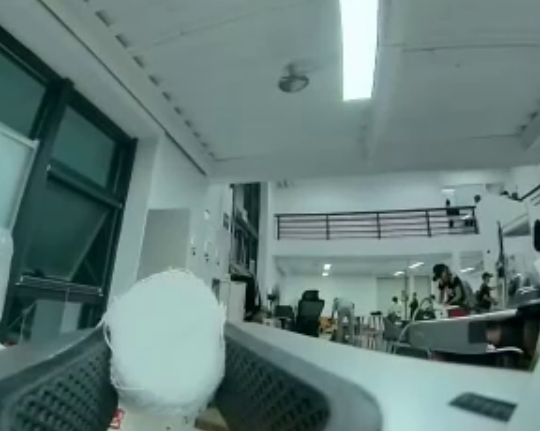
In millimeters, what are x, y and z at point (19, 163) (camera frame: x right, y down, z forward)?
(-1481, -304, 1234)

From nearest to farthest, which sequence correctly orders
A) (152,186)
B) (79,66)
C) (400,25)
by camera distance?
(79,66)
(400,25)
(152,186)

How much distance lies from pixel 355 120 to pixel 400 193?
149.04 inches

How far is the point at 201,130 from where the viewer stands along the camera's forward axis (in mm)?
2845

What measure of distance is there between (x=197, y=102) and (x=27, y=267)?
6.593 ft

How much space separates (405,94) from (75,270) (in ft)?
10.317

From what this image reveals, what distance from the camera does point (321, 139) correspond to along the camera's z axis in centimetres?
312.3

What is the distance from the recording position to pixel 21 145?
1233 millimetres

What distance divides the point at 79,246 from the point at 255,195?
12.843 feet

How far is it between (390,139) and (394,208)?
3.229 m

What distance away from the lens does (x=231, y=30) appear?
1.685 m

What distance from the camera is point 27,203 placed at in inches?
48.40

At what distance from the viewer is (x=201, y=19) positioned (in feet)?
5.114

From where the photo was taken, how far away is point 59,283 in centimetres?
150.2

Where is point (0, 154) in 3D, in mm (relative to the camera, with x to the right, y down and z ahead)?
(-1501, -342, 1095)

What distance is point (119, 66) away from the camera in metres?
1.668

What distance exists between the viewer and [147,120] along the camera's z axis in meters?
2.160

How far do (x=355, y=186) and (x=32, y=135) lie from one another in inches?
226.45

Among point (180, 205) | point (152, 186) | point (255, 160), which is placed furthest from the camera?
point (255, 160)

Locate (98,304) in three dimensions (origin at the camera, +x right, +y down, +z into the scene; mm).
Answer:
(-1286, 748, 1902)

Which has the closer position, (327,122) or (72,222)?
(72,222)

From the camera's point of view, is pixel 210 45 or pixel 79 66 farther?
pixel 210 45

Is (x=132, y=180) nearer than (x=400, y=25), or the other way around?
(x=400, y=25)
